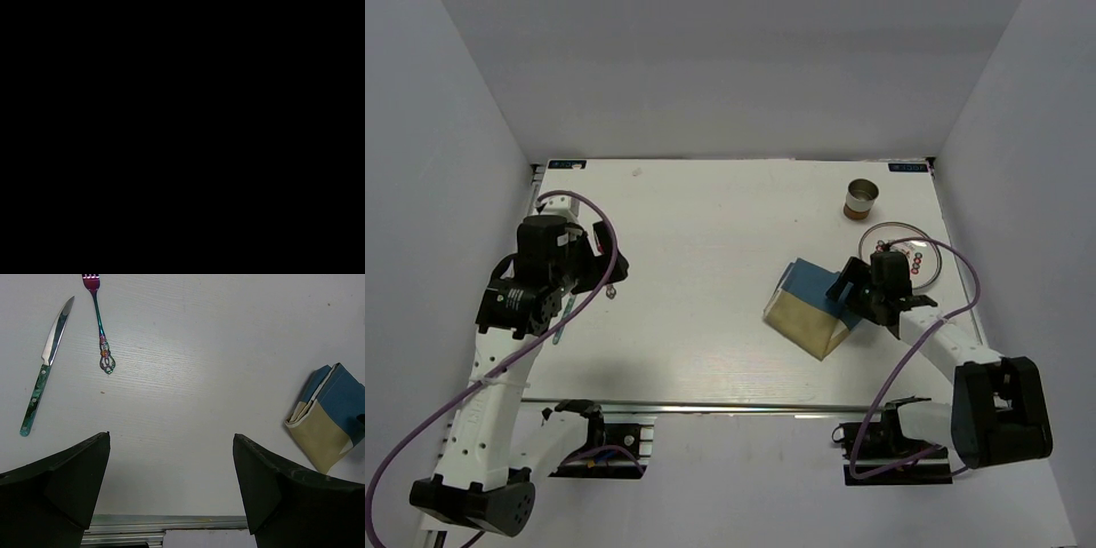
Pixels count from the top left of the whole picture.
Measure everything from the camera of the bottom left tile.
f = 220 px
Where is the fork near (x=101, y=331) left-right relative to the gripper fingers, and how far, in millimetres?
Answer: Estimate: 125mm left.
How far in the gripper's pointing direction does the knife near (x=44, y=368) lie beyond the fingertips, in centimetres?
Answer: About 19.5cm, forward only.
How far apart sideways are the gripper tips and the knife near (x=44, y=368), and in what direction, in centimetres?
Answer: Close to 20.8cm left.
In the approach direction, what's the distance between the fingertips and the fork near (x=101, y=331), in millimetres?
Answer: Roughly 261mm ahead of the tips.
